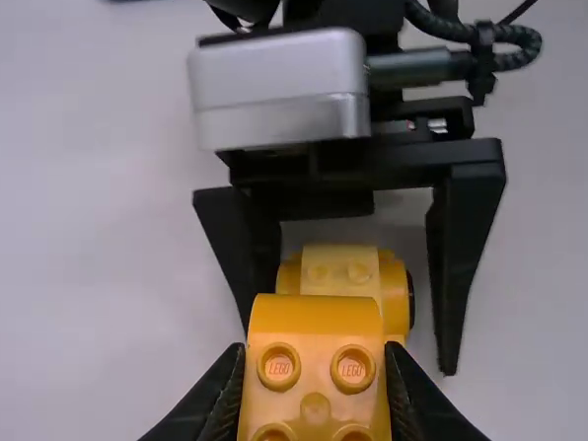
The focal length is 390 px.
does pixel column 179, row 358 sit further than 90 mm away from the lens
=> yes
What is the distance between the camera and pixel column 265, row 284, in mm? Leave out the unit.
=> 165
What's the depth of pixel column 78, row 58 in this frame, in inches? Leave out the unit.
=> 14.3
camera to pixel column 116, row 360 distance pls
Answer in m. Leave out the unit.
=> 0.188
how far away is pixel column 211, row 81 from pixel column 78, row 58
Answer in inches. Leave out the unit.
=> 13.6
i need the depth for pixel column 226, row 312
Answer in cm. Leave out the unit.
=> 19.5
